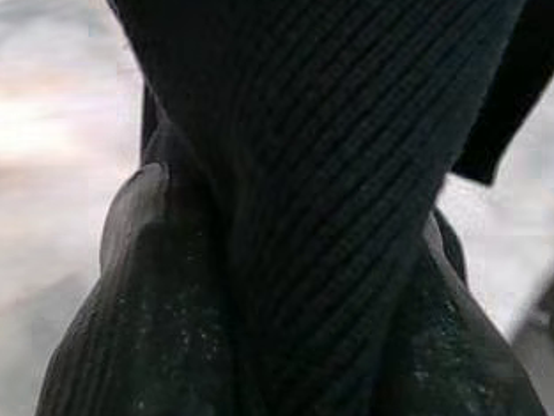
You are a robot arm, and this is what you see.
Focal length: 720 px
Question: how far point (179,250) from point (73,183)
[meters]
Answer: 0.745 meters

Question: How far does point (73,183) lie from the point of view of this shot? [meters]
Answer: 0.776 meters

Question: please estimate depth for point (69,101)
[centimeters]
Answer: 80.0 centimeters

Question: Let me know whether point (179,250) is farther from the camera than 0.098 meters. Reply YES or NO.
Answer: NO

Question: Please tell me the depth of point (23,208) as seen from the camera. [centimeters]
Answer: 76.0 centimeters

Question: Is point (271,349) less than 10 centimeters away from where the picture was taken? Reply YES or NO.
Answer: YES

